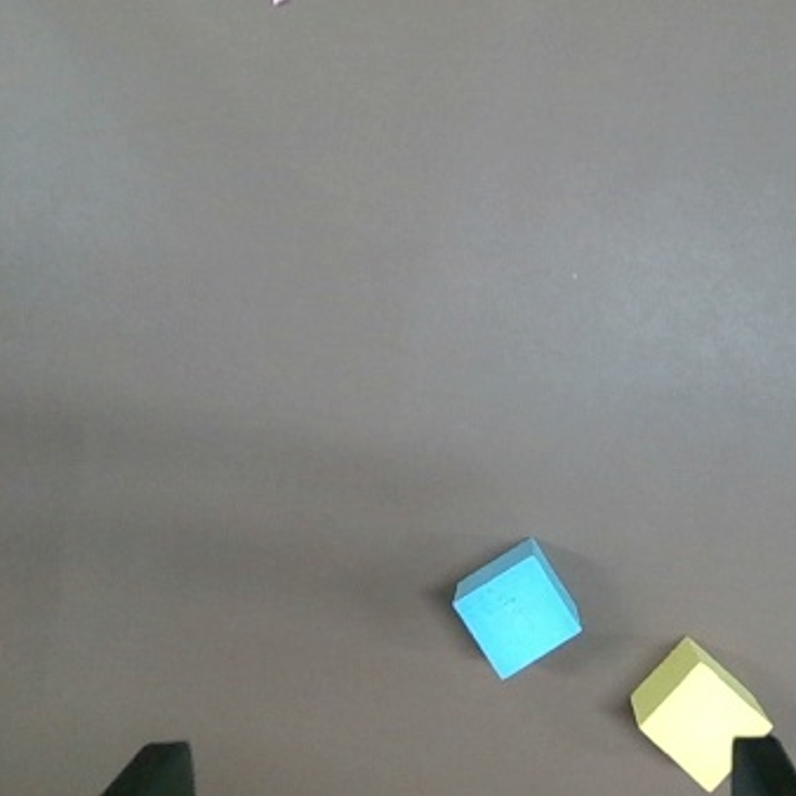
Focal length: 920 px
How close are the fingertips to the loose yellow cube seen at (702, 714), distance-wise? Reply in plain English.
Distance is 0.446 m.

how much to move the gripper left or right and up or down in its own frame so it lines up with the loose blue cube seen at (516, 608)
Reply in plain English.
To center the loose blue cube seen at (516, 608) on the tool axis, the gripper moves 0.009 m to the right and 0.107 m down.

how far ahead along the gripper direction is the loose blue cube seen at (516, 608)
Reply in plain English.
About 0.401 m along the axis.

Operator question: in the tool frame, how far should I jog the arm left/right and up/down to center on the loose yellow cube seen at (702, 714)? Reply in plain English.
Move the gripper 0.126 m to the right and 0.174 m down.

